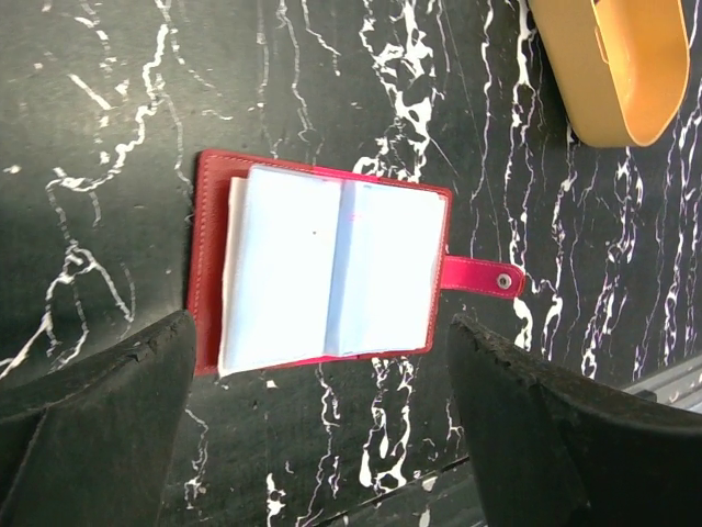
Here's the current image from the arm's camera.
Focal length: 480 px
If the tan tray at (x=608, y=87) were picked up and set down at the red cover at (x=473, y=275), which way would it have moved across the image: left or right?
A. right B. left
B
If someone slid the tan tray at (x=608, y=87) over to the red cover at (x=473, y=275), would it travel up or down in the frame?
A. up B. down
B
